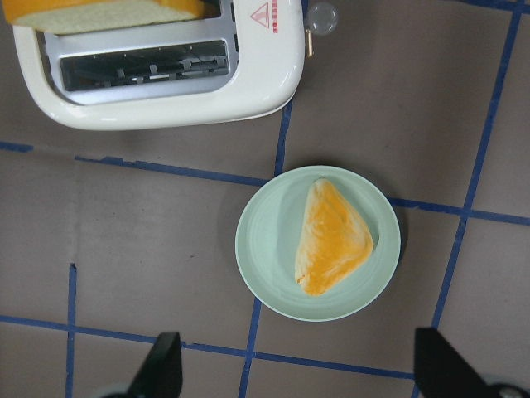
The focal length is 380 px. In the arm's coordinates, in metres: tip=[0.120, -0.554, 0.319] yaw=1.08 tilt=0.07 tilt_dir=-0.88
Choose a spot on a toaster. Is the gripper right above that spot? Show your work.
Toaster: at (166, 83)
Where the gripper would land: (284, 205)
Offset right in the picture ≈ -0.094 m
Offset up in the picture ≈ 0.125 m
Picture right, in the arm's axes = (cos(yaw), sin(yaw)) = (cos(1.08), sin(1.08)) = (0.471, 0.882)
Picture up, in the arm's axes = (-sin(yaw), cos(yaw)) = (-0.882, 0.471)
Move = offset right × picture right + offset up × picture up = -0.094 × (0.471, 0.882) + 0.125 × (-0.882, 0.471) = (-0.155, -0.024) m
Goal = tip + move = (0.120, -0.554) + (-0.155, -0.024) = (-0.035, -0.578) m
Distance to move = √((-0.155)² + (-0.024)²) = 0.157 m
Lined up (within 0.02 m)? 0.157 ≥ 0.02, so no
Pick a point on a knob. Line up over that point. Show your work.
Knob: at (321, 18)
Where the gripper would land: (284, 205)
Offset right in the picture ≈ 0.028 m
Offset up in the picture ≈ 0.175 m
Picture right, in the arm's axes = (cos(yaw), sin(yaw)) = (cos(1.08), sin(1.08)) = (0.471, 0.882)
Picture up, in the arm's axes = (-sin(yaw), cos(yaw)) = (-0.882, 0.471)
Move = offset right × picture right + offset up × picture up = 0.028 × (0.471, 0.882) + 0.175 × (-0.882, 0.471) = (-0.141, 0.107) m
Goal = tip + move = (0.120, -0.554) + (-0.141, 0.107) = (-0.021, -0.447) m
Distance to move = √((-0.141)² + 0.107²) = 0.177 m
Already lined up (within 0.02 m)? 0.177 ≥ 0.02, so no
